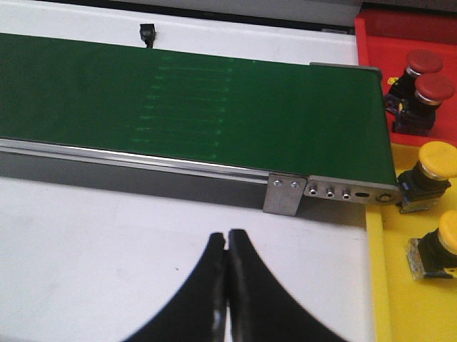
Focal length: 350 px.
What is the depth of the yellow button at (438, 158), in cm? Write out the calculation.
Real span ≈ 3.3 cm
Endpoints: (438, 141), (438, 177)
Span in pixels = 177 - 141 = 36 px
Distance from the camera = focal length * real span / span in pixels = 350 * 3.3 / 36 = 32.1 cm
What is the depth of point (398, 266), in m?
0.324
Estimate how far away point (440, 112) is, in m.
0.435
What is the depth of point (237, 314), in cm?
7.7
